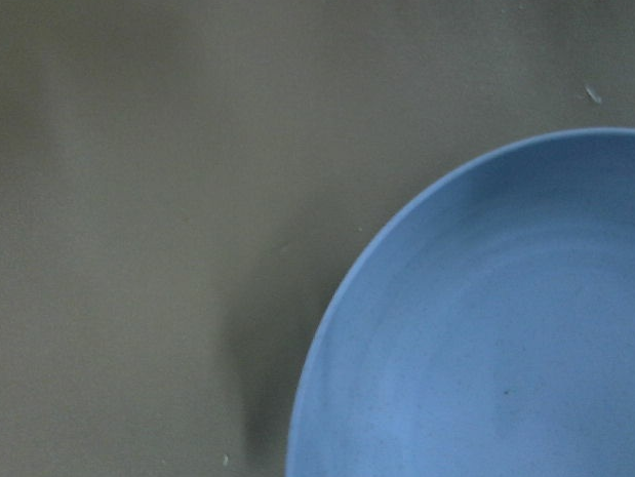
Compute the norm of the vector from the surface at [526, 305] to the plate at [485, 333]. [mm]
19 millimetres.
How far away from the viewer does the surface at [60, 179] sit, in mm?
176 millimetres.
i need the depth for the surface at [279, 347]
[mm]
173 millimetres.
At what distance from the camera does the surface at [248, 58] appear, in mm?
188 millimetres.
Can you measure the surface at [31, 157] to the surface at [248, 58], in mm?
89 millimetres.
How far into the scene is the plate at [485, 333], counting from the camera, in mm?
174 millimetres.
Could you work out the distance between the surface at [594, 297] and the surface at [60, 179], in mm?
204 millimetres.
